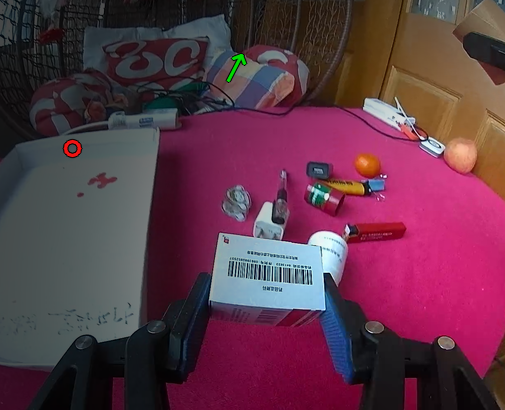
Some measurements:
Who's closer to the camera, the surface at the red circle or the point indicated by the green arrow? The surface at the red circle
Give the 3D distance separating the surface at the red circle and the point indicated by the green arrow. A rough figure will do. 538mm
